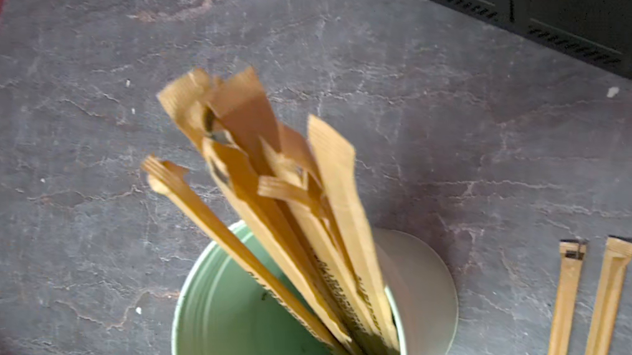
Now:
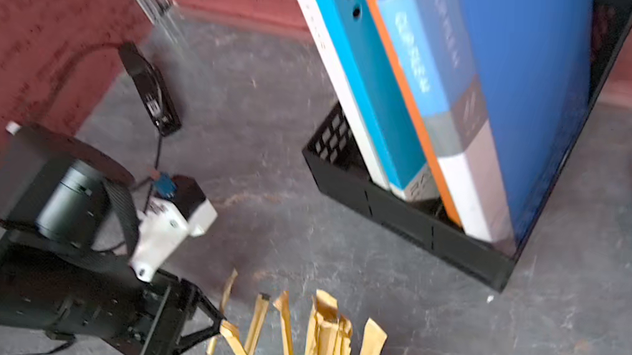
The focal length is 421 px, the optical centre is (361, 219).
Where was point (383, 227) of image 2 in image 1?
out of view
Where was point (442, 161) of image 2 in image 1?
out of view
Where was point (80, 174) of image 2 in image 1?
moved
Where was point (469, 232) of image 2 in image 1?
out of view
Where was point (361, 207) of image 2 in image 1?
out of view
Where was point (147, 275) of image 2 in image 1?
moved
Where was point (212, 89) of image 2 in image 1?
out of view
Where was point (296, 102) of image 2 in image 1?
out of view
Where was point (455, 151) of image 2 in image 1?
out of view
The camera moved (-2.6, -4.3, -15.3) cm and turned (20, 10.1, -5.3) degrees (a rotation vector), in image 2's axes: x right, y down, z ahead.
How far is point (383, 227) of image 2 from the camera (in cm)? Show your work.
In image 1: out of view, so can't triangulate
Depth by eye ≈ 51.1 cm
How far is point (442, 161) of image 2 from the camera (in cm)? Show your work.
In image 1: out of view, so can't triangulate
Depth by eye ≈ 33.1 cm
